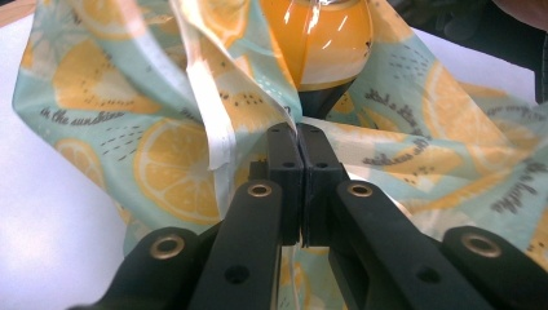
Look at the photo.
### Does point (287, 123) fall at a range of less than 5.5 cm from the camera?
No

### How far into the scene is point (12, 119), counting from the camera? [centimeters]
21.6 cm

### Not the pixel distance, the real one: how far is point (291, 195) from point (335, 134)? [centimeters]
5.3 cm

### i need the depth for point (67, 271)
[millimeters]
166 mm

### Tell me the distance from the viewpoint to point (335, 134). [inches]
5.0 in

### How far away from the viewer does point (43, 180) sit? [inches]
7.6 in

